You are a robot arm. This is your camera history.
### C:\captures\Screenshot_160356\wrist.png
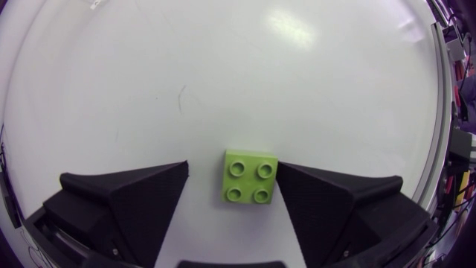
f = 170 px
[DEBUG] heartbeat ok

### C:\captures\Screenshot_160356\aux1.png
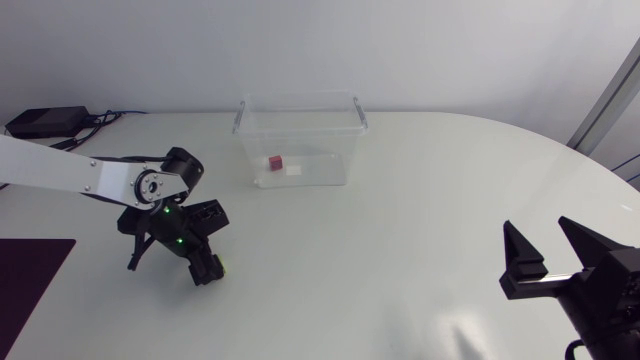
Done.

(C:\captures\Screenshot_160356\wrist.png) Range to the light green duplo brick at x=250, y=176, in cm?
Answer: 9.5
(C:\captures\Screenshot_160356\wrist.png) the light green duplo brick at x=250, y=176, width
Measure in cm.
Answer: 3.0
